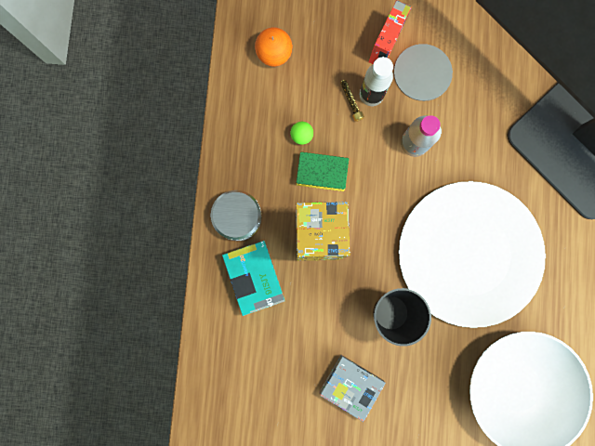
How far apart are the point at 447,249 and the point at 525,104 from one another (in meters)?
0.30

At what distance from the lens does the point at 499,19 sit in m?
0.88

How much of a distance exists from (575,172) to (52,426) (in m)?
1.76

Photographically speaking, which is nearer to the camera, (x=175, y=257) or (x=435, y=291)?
(x=435, y=291)

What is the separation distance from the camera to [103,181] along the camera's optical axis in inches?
75.62

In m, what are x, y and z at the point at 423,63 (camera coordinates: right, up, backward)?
(0.227, 0.287, -0.982)

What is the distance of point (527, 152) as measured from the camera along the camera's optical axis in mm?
960

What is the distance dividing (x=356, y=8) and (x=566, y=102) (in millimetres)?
411

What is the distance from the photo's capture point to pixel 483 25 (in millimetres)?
994

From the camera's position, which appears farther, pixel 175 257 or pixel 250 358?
pixel 175 257

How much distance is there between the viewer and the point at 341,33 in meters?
0.99

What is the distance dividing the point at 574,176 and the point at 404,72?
1.143ft

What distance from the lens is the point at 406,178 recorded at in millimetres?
965

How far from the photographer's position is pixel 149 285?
6.184ft

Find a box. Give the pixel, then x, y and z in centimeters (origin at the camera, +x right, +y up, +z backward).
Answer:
(253, 278), at (-7.4, -9.3, -91.4)

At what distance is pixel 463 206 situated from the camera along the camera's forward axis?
0.95 meters

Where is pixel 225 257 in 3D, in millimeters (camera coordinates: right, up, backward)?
(-121, -59, -917)

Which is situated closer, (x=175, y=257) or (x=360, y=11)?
(x=360, y=11)

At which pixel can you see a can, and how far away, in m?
[236, 215], 0.922 m
